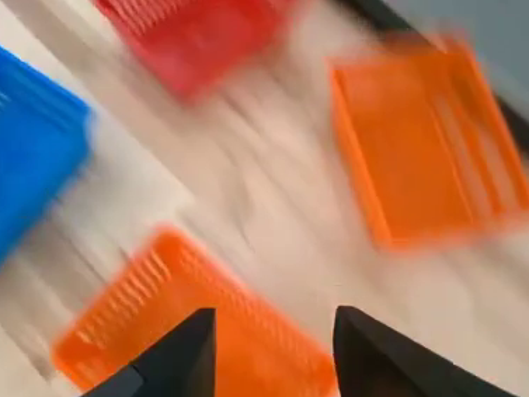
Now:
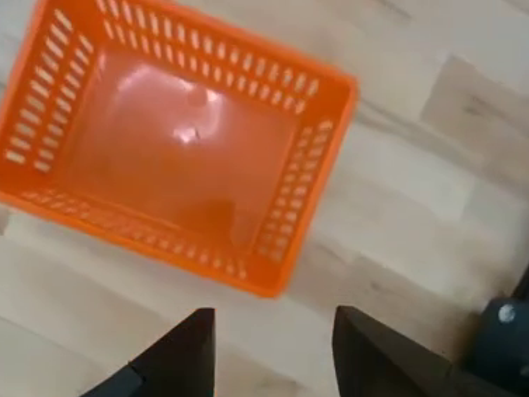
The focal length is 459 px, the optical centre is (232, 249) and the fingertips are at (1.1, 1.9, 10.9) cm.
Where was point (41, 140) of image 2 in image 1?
[108, 326]
